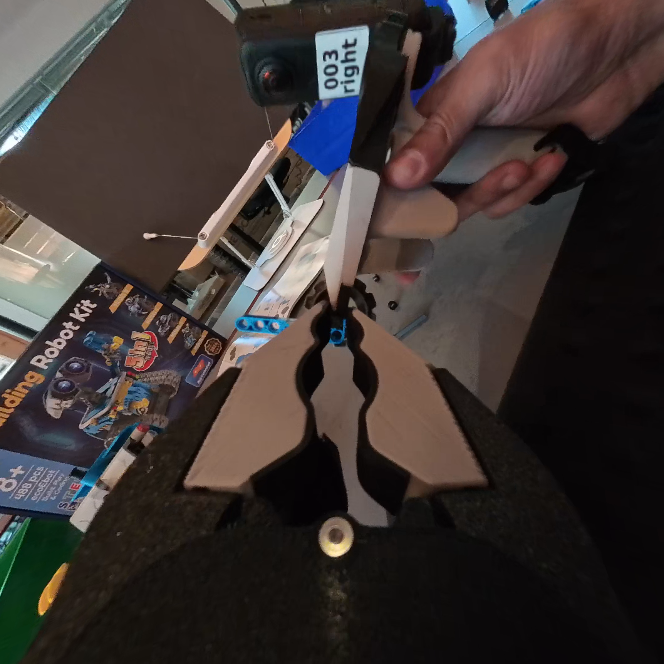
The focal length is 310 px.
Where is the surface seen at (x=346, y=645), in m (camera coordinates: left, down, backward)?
(-0.002, 0.041, -0.040)

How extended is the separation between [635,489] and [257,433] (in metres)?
0.12

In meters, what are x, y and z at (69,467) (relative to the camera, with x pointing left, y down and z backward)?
(0.353, 0.184, -0.430)

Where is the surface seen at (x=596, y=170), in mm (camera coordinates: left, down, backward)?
(-156, -95, -178)

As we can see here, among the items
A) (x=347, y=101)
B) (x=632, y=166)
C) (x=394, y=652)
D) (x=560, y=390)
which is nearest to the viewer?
(x=394, y=652)

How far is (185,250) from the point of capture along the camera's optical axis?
0.53 m

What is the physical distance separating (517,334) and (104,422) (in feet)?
1.75

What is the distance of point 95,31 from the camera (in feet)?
10.29

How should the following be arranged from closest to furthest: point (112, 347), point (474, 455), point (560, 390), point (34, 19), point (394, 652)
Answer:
point (394, 652)
point (474, 455)
point (560, 390)
point (112, 347)
point (34, 19)

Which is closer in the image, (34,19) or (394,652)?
(394,652)

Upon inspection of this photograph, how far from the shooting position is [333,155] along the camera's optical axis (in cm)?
64.2

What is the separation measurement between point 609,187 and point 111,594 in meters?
0.25

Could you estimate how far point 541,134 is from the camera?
163 mm

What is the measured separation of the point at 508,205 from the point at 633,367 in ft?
0.36

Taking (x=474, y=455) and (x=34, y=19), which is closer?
(x=474, y=455)

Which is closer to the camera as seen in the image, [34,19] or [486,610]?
[486,610]

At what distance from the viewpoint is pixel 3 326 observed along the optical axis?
1214 mm

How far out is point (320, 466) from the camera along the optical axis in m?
0.23

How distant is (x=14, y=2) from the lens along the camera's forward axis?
2751mm

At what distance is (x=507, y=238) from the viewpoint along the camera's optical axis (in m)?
0.23

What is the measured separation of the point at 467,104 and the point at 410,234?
0.06 m

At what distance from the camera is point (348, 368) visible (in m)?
0.28
